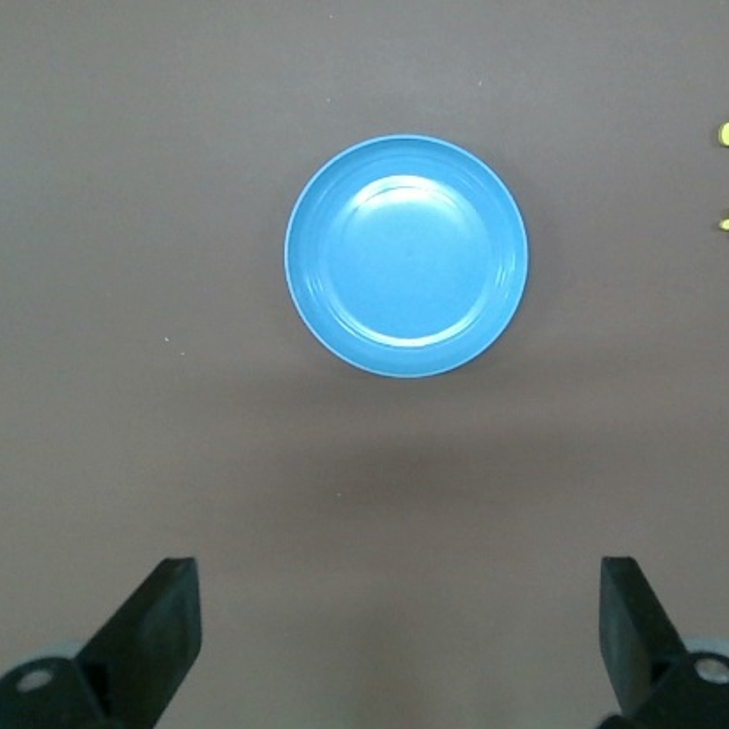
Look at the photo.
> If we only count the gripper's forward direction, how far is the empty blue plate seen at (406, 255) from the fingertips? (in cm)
41.5 centimetres or so.
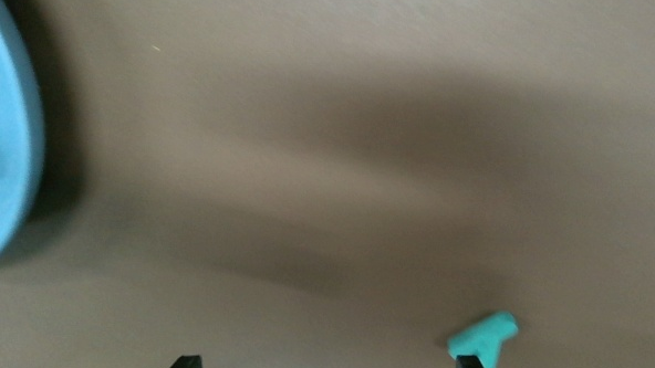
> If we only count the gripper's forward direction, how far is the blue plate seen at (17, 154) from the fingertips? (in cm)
3.1 centimetres or so.
